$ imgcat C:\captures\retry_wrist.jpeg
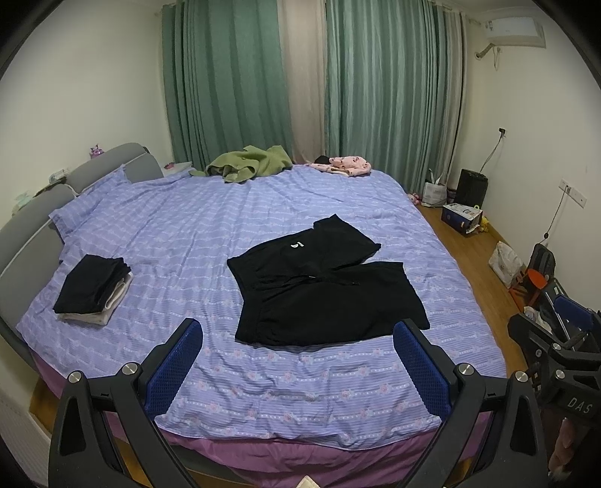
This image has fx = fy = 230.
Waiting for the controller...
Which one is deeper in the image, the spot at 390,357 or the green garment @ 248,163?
The green garment @ 248,163.

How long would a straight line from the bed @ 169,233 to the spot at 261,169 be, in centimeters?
Approx. 76 cm.

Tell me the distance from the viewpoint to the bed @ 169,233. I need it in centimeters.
Approx. 90 cm.

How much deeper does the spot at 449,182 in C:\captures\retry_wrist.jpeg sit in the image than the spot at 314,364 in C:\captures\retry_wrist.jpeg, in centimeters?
Approx. 180 cm.

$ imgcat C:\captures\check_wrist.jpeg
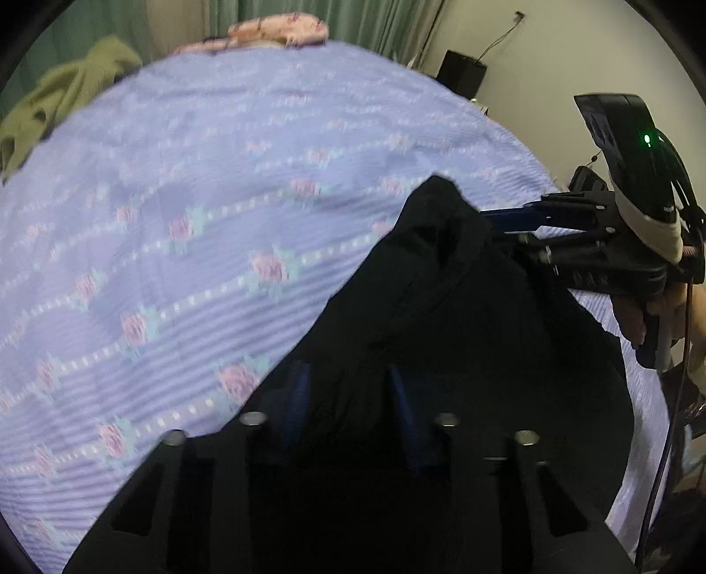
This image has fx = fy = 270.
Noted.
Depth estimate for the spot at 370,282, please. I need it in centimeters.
Approx. 14 cm.

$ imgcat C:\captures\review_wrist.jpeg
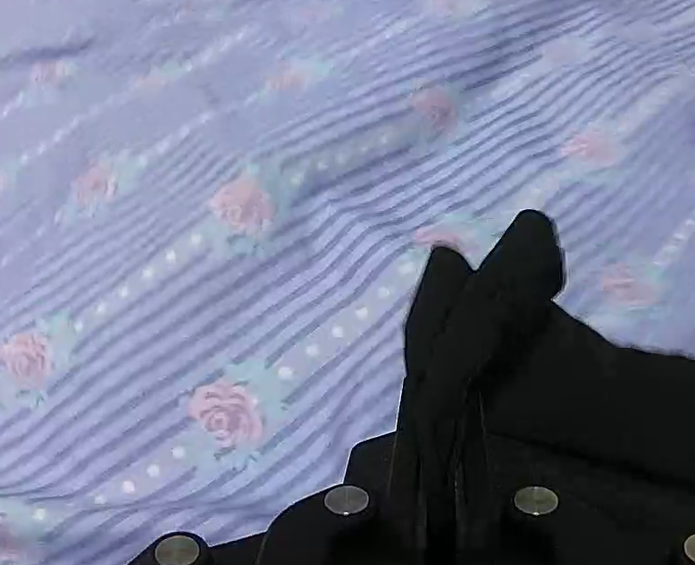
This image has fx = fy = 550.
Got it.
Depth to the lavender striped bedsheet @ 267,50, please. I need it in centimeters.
Approx. 23 cm.

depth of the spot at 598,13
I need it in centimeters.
Approx. 25 cm.

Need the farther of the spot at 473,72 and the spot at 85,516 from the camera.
The spot at 473,72.

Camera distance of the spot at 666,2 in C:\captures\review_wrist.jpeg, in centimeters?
Approx. 26 cm.

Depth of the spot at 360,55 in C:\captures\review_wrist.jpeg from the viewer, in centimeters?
Approx. 22 cm.

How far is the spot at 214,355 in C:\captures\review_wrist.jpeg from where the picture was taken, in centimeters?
Approx. 16 cm.

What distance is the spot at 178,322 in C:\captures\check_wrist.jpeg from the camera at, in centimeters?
Approx. 12 cm.

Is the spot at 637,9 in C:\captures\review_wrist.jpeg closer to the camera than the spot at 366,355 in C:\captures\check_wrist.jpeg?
No.

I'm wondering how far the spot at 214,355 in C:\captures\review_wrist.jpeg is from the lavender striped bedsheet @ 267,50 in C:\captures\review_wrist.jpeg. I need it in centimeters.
Approx. 14 cm.

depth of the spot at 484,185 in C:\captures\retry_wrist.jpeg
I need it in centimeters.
Approx. 183 cm.

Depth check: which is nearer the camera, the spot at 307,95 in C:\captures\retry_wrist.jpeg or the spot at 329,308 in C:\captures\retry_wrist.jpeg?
The spot at 329,308 in C:\captures\retry_wrist.jpeg.

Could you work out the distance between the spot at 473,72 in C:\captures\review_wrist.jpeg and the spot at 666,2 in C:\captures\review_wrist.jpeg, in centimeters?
Approx. 17 cm.

